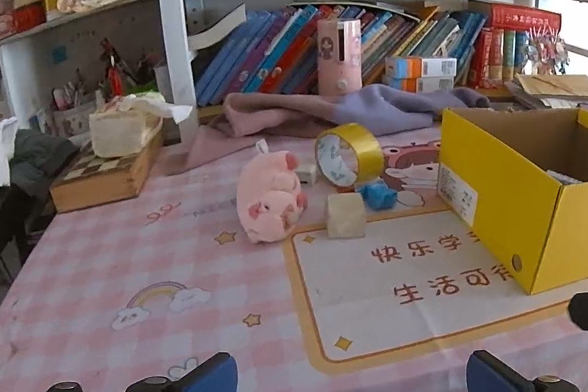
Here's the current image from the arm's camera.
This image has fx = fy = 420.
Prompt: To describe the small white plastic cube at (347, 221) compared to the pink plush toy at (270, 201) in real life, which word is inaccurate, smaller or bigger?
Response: bigger

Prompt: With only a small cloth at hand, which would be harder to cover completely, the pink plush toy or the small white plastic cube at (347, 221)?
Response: the pink plush toy

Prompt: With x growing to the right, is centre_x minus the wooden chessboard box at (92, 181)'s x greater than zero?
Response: yes

